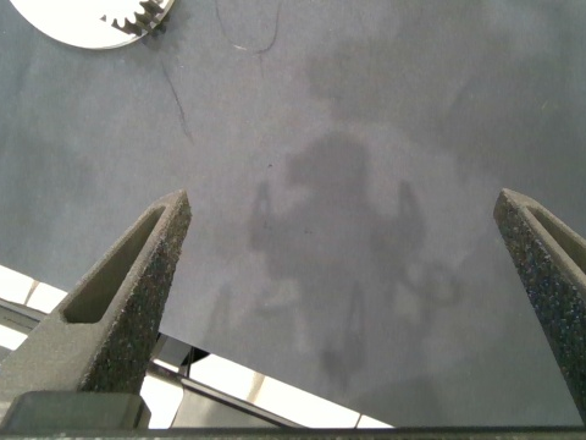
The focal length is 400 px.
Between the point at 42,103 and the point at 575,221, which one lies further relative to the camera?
the point at 42,103

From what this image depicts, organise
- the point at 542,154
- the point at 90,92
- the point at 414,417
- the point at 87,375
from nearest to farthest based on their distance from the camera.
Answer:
the point at 87,375
the point at 542,154
the point at 90,92
the point at 414,417

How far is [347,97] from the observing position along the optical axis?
28.6cm

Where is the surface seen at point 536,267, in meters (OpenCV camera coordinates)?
(0.063, 0.012, 0.099)

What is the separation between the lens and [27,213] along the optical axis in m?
0.33

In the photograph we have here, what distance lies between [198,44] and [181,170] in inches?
3.65

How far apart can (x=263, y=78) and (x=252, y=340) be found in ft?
0.68

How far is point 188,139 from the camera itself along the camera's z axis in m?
0.30

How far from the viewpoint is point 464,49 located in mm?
272

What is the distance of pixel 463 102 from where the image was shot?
27.9cm

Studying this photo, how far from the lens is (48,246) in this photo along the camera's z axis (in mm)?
329

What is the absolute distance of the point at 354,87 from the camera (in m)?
0.28

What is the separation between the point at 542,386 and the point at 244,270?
260 millimetres

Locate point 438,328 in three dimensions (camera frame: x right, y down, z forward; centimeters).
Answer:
(11.7, 8.7, 31.2)

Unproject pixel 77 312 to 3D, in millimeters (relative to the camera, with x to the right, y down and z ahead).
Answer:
(-45, 19, 83)

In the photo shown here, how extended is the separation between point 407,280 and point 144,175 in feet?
0.72

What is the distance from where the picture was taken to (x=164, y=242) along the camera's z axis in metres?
0.11

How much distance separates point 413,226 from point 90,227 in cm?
25.5

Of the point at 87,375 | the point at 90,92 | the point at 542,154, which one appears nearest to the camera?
the point at 87,375

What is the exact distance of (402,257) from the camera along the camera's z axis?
0.30 metres

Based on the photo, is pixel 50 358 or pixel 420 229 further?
pixel 420 229

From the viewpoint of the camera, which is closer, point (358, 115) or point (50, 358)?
point (50, 358)

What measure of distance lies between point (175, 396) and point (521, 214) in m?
0.38
